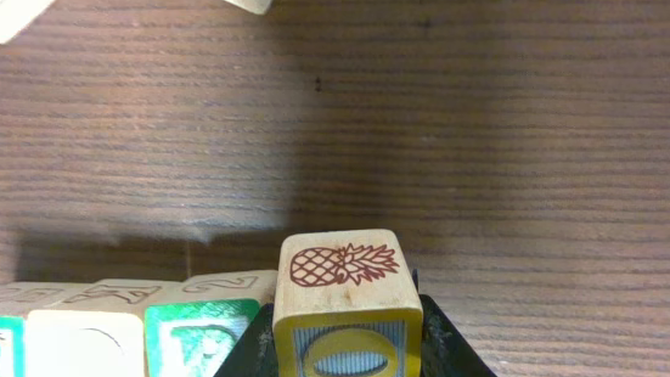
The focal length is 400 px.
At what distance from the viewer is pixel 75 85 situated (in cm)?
12.8

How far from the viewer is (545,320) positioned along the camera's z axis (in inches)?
4.87

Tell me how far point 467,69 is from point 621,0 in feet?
0.17

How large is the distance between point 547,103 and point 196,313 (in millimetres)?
118

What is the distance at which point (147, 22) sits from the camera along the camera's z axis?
12.6cm

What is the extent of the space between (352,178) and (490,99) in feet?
0.16

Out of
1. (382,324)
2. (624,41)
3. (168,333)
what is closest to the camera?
(382,324)

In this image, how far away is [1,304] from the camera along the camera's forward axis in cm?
10.8

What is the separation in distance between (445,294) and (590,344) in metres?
0.05

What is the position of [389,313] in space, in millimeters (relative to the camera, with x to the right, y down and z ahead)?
(11, 24, 76)

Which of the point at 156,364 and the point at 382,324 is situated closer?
the point at 382,324

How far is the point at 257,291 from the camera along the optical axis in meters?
0.10

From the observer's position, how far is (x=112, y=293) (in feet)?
0.37

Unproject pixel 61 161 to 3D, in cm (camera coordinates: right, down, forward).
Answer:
(-8.9, -0.9, 12.9)

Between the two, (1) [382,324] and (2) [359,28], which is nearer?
(1) [382,324]

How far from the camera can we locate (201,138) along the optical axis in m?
0.13

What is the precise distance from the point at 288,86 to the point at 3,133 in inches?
3.75

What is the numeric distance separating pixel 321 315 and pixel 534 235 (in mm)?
81

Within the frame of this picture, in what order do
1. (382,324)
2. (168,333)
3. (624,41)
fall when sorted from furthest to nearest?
(624,41) > (168,333) > (382,324)

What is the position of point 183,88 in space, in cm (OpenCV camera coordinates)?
(-4.8, -3.2, 12.6)

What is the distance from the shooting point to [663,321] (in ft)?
0.40

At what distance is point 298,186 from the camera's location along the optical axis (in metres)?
0.13
